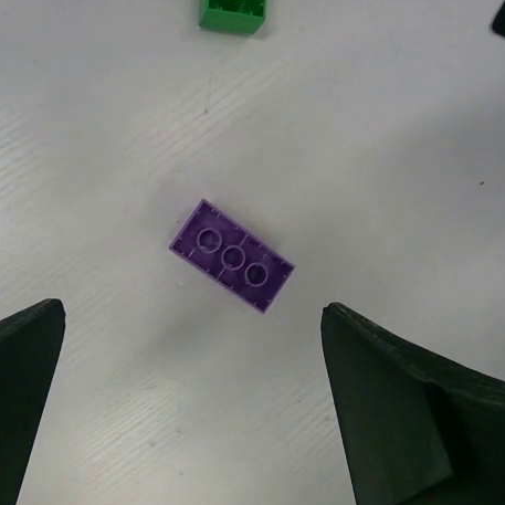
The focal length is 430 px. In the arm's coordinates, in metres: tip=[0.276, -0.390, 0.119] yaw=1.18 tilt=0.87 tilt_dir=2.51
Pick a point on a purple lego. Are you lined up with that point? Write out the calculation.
Purple lego: at (211, 242)
Going straight down, the gripper lands at: (149, 283)
Error right in the image ≈ 0.029 m
Error up in the image ≈ 0.023 m
Image right, in the arm's axes = (cos(yaw), sin(yaw)) = (cos(1.18), sin(1.18)) = (0.381, 0.925)
Image up, in the arm's axes = (-sin(yaw), cos(yaw)) = (-0.925, 0.381)
Move = error right × image right + error up × image up = 0.029 × (0.381, 0.925) + 0.023 × (-0.925, 0.381) = (-0.010, 0.036) m
Target = tip + move = (0.276, -0.390) + (-0.010, 0.036) = (0.266, -0.354) m
Length of the move = √((-0.010)² + 0.036²) = 0.037 m
Lined up (within 0.02 m)? 0.037 ≥ 0.02, so no
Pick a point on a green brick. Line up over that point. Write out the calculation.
Green brick: at (228, 10)
Going straight down, the gripper lands at: (149, 283)
Error right in the image ≈ 0.036 m
Error up in the image ≈ 0.143 m
Image right, in the arm's axes = (cos(yaw), sin(yaw)) = (cos(1.18), sin(1.18)) = (0.381, 0.925)
Image up, in the arm's axes = (-sin(yaw), cos(yaw)) = (-0.925, 0.381)
Move = error right × image right + error up × image up = 0.036 × (0.381, 0.925) + 0.143 × (-0.925, 0.381) = (-0.119, 0.088) m
Target = tip + move = (0.276, -0.390) + (-0.119, 0.088) = (0.157, -0.302) m
Length of the move = √((-0.119)² + 0.088²) = 0.148 m
Lined up before the move (within 0.02 m)? 0.148 ≥ 0.02, so no
